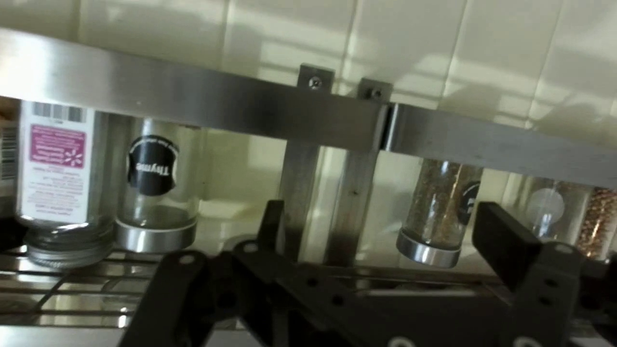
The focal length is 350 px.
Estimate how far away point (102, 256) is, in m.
0.201
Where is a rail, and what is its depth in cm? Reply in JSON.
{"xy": [511, 146], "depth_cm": 19.4}
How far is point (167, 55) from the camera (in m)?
0.225
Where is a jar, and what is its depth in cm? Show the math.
Position in the image: (438, 206)
Edge pixels: (411, 204), (468, 220)
Size in the image = sqrt((468 - 411)^2 + (220 - 204)^2) = 59 px
Physical size: about 3.9 cm
Distance from the camera = focal length * physical size / size in the image = 350 * 3.9 / 59 = 23.1 cm
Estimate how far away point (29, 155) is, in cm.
17.2
